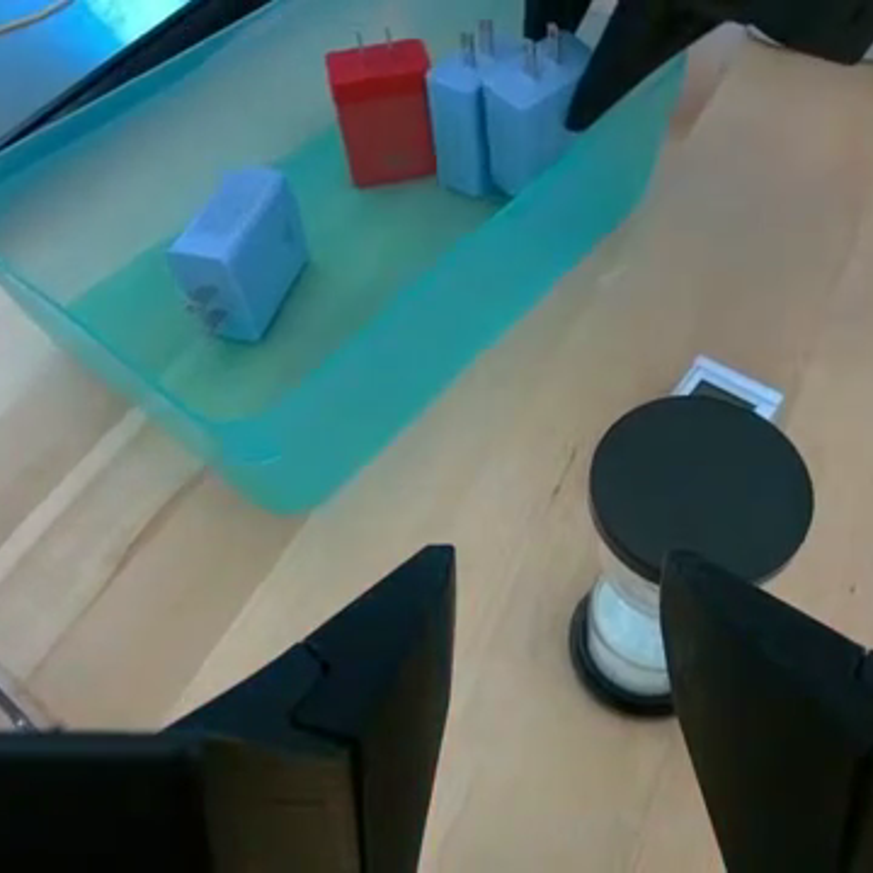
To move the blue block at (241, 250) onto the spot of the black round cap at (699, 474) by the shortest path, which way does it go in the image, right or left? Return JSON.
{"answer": "right"}

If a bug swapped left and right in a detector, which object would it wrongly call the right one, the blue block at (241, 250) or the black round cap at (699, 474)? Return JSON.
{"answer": "the blue block"}

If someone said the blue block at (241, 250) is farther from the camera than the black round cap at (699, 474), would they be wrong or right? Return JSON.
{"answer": "right"}

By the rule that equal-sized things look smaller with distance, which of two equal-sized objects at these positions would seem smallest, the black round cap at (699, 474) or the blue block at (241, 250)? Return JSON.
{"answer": "the blue block"}

